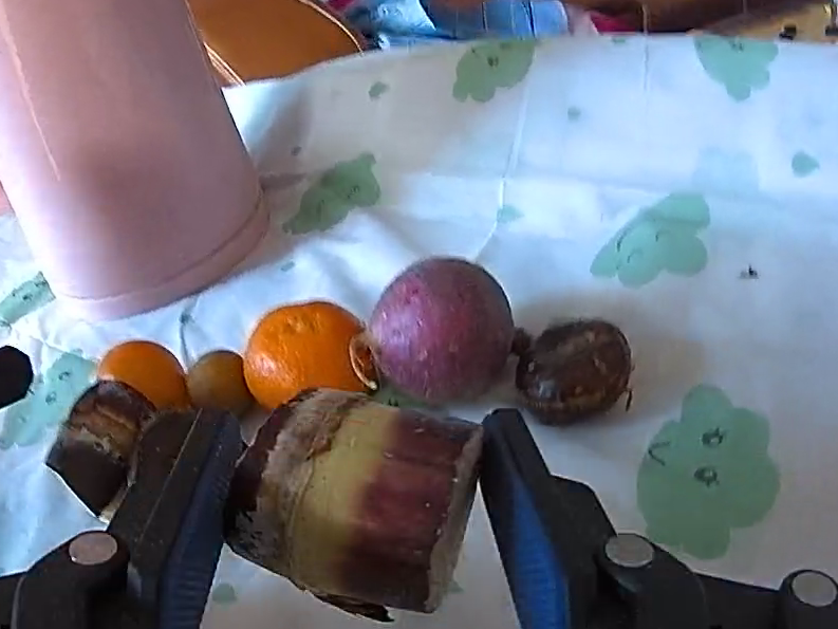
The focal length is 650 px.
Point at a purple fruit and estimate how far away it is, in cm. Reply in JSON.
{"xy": [439, 332], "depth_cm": 19.8}
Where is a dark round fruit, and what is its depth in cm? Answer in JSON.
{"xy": [573, 370], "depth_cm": 18.9}
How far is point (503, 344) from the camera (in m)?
0.204
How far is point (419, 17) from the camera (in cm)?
126.6
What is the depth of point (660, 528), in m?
0.154
